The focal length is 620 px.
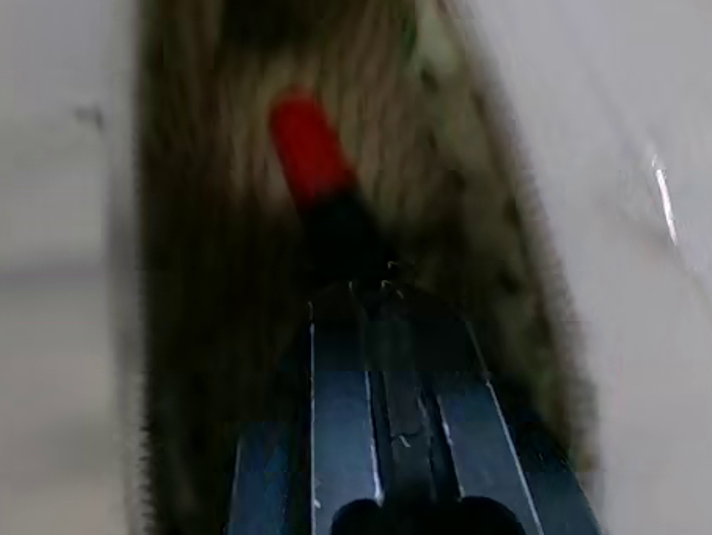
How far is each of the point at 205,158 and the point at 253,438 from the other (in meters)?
0.093

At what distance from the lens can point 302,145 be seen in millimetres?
140

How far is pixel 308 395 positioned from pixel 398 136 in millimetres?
110

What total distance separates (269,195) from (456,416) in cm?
8.9

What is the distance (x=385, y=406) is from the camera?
65 millimetres

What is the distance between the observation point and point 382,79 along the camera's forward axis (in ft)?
0.536

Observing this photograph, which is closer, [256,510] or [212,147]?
[256,510]

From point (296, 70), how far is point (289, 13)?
0.016 metres

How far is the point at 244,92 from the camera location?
150 mm

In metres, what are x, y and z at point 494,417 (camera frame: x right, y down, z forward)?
(0.014, 0.015, 0.064)

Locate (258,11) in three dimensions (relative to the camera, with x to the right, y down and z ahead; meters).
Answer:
(-0.025, -0.065, 0.155)

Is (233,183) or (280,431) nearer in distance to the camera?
(280,431)

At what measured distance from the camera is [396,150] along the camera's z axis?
6.36 inches

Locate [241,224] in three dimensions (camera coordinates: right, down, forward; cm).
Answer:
(-2.6, -1.0, 13.8)

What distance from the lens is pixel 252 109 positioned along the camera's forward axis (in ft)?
0.489

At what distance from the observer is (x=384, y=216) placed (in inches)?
5.94

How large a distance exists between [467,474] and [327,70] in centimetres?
12.3

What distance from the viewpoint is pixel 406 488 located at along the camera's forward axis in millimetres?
60

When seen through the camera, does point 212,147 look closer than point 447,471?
No

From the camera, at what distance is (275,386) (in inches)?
2.65
